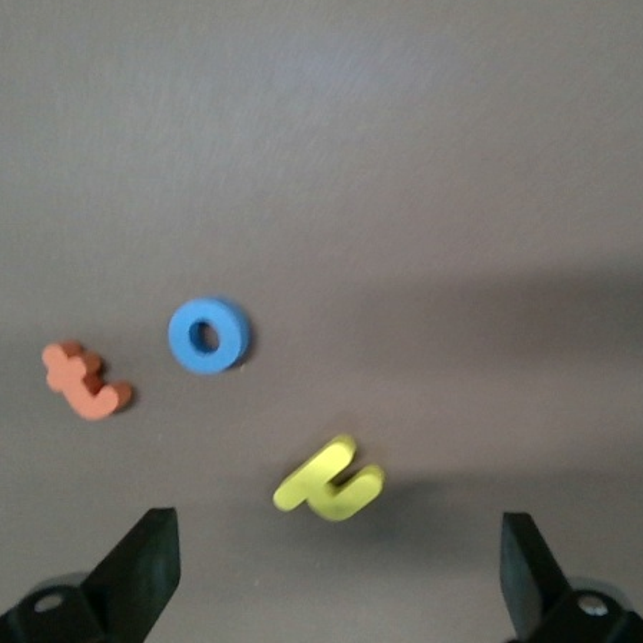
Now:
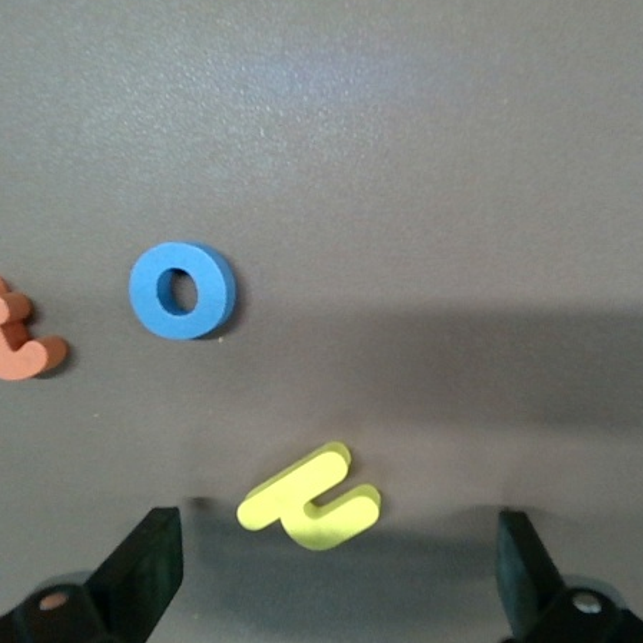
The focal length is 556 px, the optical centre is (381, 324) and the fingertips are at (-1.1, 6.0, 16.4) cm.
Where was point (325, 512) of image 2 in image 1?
[341, 490]
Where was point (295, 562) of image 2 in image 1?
[325, 530]
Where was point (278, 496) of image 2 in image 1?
[302, 482]
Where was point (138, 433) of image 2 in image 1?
[192, 447]
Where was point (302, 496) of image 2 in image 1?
[320, 480]
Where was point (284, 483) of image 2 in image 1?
[305, 472]
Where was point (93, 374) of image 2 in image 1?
[154, 406]
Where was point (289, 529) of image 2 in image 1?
[314, 506]
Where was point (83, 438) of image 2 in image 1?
[153, 456]
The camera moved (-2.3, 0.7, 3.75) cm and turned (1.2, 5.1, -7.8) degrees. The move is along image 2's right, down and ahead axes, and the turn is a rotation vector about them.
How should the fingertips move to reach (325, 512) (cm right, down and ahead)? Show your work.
In image 1: (341, 490)
Lens distortion: small
Without the rotation = (341, 490) rotated by (-1.2, -5.1, 7.8) degrees = (267, 494)
Disparity in x = 267 − 325 = -58 px
Pixels from centre = 267 − 381 = -114 px
Depth = (focal length × move right − pixels from centre × move ahead) ÷ disparity = (556 × (-2.3) − (-114) × 3.75) ÷ (-58) = (-1278.8 − (-427.5)) ÷ (-58) = -851.3 ÷ (-58) = 14.7 cm
Right of the camera = (x − centre x) × depth ÷ focal length = (325 − 381) × 14.7 ÷ 556 = -1.5 cm
Down from the camera = (y − centre y) × depth ÷ focal length = (512 − 324) × 14.7 ÷ 556 = 5.0 cm
From the fingertips = (right, down, depth) − fingertips = (-1.5, 5.0, 14.7) − (-1.1, 6.0, 16.4) = (-0.4, -1.0, -1.7) cm
If I closed now, would that point be between the fingertips? maybe
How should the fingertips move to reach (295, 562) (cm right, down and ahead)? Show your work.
In image 1: (325, 530)
Lens distortion: small
Without the rotation = (325, 530) rotated by (-1.2, -5.1, 7.8) degrees = (245, 533)
Disparity in x = 245 − 295 = -50 px
Pixels from centre = 245 − 381 = -136 px
Depth = (focal length × move right − pixels from centre × move ahead) ÷ disparity = (556 × (-2.3) − (-136) × 3.75) ÷ (-50) = (-1278.8 − (-510)) ÷ (-50) = -768.8 ÷ (-50) = 15.4 cm
Right of the camera = (x − centre x) × depth ÷ focal length = (295 − 381) × 15.4 ÷ 556 = -2.4 cm
Down from the camera = (y − centre y) × depth ÷ focal length = (562 − 324) × 15.4 ÷ 556 = 6.6 cm
From the fingertips = (right, down, depth) − fingertips = (-2.4, 6.6, 15.4) − (-1.1, 6.0, 16.4) = (-1.3, 0.6, -1.0) cm
If I closed now, would that point be between the fingertips? yes
